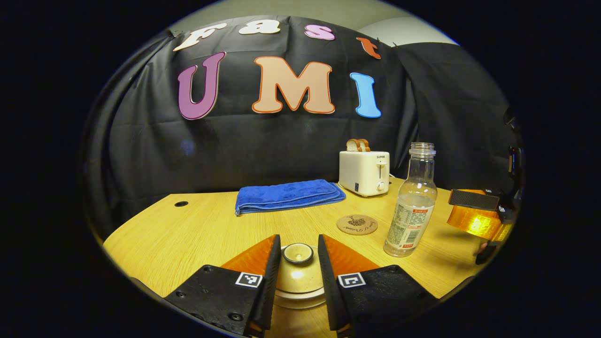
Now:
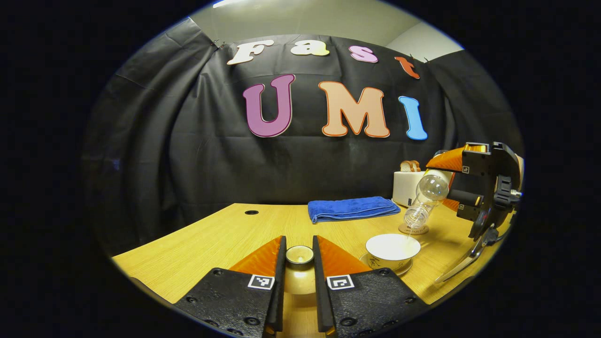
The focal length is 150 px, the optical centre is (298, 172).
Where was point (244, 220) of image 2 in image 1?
[171, 214]
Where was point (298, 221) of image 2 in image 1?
[222, 213]
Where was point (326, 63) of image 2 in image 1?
[272, 40]
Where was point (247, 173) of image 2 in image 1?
[178, 161]
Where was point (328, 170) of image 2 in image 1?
[261, 151]
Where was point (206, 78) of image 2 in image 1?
[150, 67]
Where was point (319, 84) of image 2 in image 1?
[255, 60]
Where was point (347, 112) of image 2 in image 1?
[284, 87]
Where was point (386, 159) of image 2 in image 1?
[329, 137]
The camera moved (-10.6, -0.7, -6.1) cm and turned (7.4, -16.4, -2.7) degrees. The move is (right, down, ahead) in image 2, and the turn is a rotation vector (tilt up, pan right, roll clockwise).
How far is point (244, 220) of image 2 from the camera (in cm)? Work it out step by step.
Same point in image 1: (171, 214)
Lens distortion: too large to triangulate
Estimated depth ≈ 42.8 cm
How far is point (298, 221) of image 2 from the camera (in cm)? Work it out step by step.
Same point in image 1: (222, 213)
Lens distortion: too large to triangulate
Estimated depth ≈ 43.8 cm
